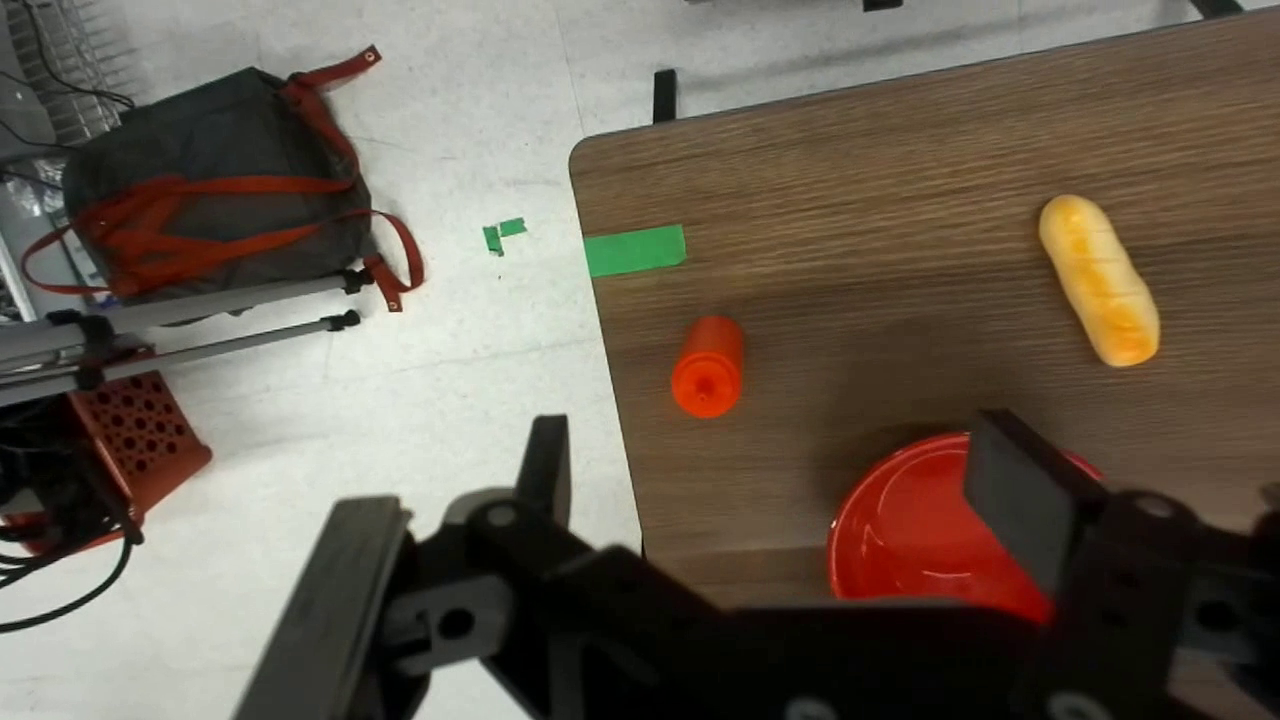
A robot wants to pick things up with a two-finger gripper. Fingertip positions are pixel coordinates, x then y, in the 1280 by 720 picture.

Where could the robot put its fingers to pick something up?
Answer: [[1042, 301], [1146, 249]]

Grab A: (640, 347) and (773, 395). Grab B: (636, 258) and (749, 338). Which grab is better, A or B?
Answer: A

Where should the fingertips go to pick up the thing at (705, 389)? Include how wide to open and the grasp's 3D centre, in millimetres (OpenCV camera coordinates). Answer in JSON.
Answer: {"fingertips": [[656, 357], [761, 378]], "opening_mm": 55, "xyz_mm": [36, 4, 381]}

